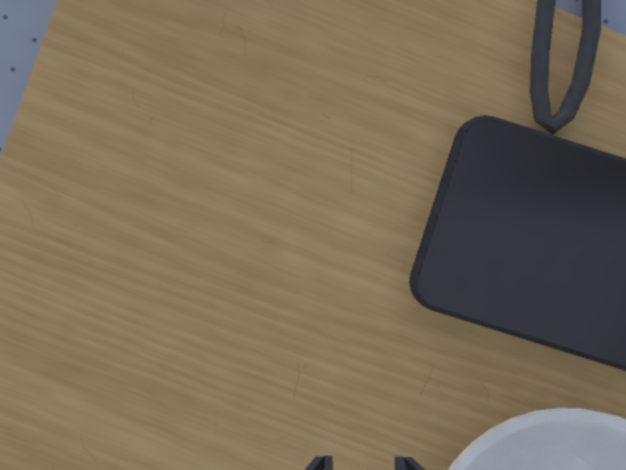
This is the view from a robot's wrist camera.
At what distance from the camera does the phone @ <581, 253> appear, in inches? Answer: It's about 8.9 inches away.
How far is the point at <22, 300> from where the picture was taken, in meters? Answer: Somewhere near 0.235 meters.
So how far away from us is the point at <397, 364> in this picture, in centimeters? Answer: Its depth is about 23.7 centimeters.
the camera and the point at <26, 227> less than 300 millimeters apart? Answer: yes
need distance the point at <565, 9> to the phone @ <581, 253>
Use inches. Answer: Estimated: 3.4 inches.
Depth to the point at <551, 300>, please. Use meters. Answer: About 0.227 meters.
